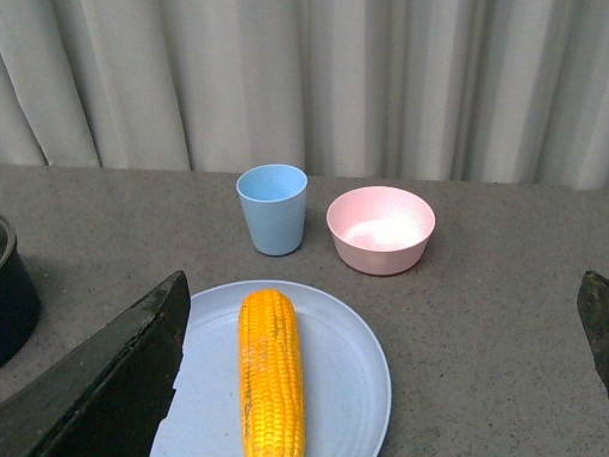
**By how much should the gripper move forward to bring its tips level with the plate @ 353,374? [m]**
Roughly 0.180 meters ahead of the tips.

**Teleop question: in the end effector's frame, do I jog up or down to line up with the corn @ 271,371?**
It's down.

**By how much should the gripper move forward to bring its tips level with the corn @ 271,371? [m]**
Roughly 0.151 meters ahead of the tips.

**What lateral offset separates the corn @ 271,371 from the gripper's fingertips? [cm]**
Just about 5.5 centimeters to the left.

